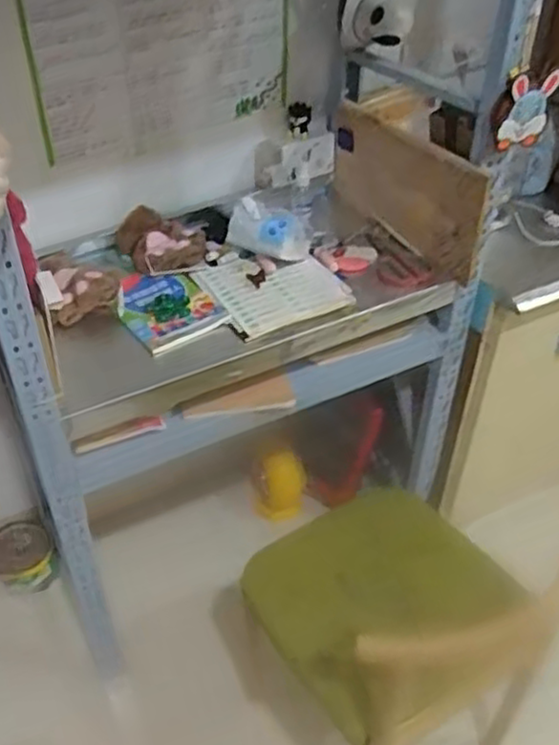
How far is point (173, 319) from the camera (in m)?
1.177
